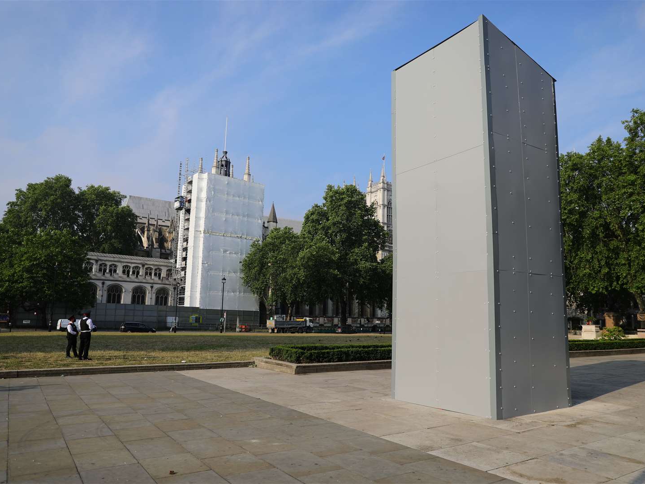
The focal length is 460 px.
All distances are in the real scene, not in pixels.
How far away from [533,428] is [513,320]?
1807mm

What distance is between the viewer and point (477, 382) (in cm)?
763

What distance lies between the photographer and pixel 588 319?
162 ft

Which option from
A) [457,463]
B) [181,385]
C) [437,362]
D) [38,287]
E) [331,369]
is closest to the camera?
[457,463]

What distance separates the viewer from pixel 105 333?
40.9 meters

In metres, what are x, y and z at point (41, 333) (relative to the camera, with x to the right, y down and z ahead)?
(-23.47, 7.63, 39.40)

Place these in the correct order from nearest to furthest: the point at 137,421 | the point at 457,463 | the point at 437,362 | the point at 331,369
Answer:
the point at 457,463 < the point at 137,421 < the point at 437,362 < the point at 331,369

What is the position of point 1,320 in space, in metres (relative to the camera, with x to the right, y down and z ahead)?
(-35.26, 8.66, 51.97)

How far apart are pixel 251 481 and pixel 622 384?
36.6ft

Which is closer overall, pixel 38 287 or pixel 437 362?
pixel 437 362

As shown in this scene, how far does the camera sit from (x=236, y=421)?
277 inches

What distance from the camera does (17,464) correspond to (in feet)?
16.0

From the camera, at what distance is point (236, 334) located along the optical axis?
46.5 m

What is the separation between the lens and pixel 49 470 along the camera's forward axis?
4.67m

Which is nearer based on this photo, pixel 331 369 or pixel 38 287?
pixel 331 369

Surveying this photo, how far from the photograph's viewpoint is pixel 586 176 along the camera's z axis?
38.0m

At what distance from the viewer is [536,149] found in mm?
9007

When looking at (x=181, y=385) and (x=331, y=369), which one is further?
(x=331, y=369)

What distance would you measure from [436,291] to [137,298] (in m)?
67.3

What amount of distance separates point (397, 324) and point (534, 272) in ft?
9.21

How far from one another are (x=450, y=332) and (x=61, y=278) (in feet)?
174

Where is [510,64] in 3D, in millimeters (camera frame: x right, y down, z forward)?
(3639, -3427, 8802)

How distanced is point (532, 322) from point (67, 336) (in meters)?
14.2
